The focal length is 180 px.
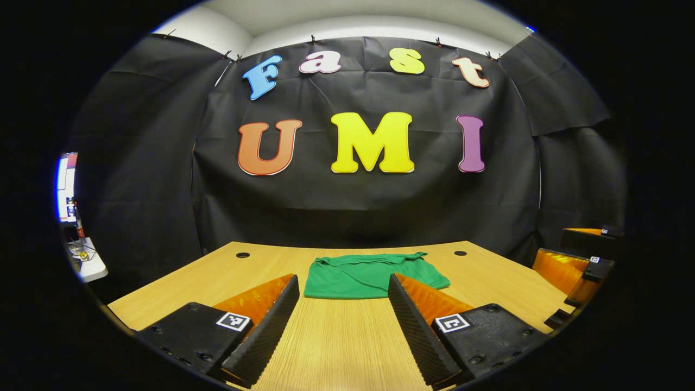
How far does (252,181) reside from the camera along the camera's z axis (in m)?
0.743

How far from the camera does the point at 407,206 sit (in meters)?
0.758

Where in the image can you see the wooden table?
(336, 347)

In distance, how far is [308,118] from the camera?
75.2 cm

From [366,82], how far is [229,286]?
3.688 ft

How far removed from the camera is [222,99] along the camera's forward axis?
690mm

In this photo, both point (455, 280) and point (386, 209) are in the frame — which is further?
point (386, 209)

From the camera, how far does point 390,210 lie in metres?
0.759

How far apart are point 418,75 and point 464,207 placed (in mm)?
872

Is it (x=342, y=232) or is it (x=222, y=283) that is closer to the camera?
(x=222, y=283)

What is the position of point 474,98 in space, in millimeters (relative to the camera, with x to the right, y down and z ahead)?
(736, -644, 624)

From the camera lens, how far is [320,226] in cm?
76.9

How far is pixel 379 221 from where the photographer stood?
0.764 m

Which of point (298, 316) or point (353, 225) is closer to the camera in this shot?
point (298, 316)

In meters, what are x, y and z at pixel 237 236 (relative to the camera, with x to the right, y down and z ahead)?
(-0.569, 0.233, 0.770)

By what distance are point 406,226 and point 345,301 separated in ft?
1.730

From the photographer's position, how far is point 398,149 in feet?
2.438

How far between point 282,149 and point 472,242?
1081 millimetres
